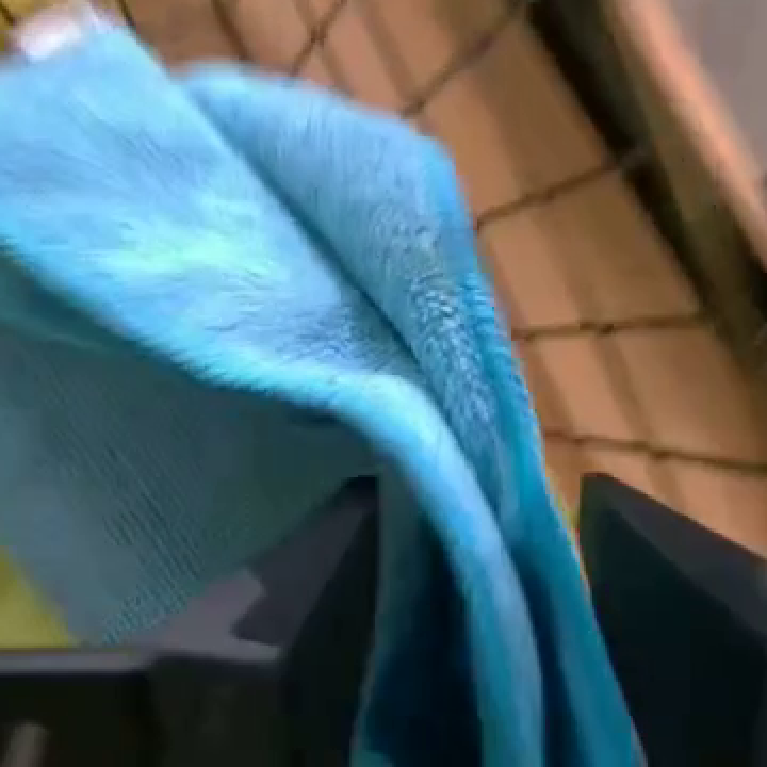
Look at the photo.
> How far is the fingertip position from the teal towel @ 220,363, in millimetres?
46
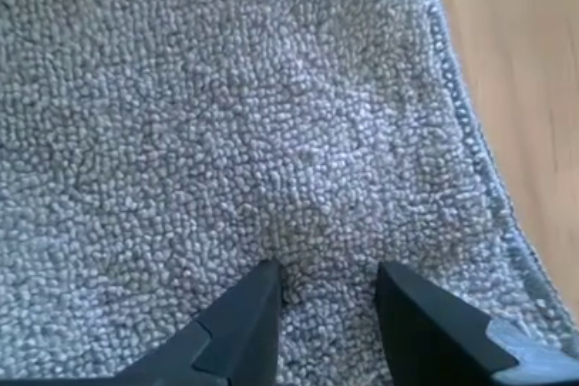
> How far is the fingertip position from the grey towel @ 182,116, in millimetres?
51
